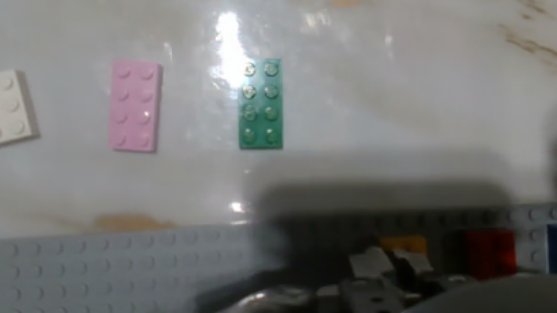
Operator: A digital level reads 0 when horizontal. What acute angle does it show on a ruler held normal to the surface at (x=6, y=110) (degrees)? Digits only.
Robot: 83
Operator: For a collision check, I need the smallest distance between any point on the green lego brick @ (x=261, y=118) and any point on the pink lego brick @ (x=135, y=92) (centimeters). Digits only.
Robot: 2.8
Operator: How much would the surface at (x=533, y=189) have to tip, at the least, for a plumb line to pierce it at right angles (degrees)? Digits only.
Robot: 0
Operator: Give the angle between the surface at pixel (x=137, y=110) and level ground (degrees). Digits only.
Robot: 2
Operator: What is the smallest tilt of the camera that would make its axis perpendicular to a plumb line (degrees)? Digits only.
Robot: 87
